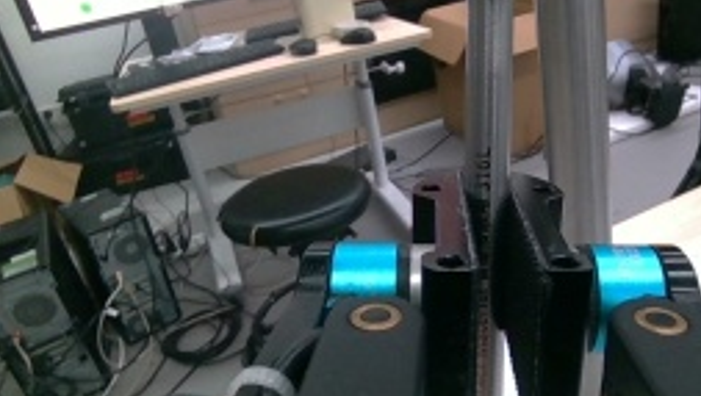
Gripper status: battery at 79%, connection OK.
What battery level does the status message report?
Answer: 79%
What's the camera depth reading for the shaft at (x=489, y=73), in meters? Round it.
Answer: 0.1 m
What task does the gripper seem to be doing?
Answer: It seems to be gripping or closing on an upright metal pole.
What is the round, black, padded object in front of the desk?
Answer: It is the seat of a stool.
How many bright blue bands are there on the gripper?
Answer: There are two bright blue bands, one on each side.
